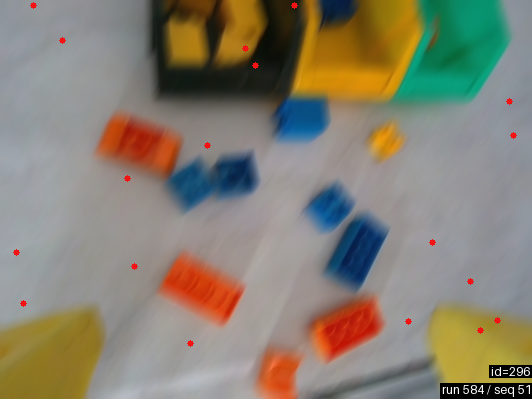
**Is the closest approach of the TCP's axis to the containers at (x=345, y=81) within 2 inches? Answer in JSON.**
{"value": false}

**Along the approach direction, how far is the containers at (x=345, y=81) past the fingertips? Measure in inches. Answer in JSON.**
{"value_in": 10.4}

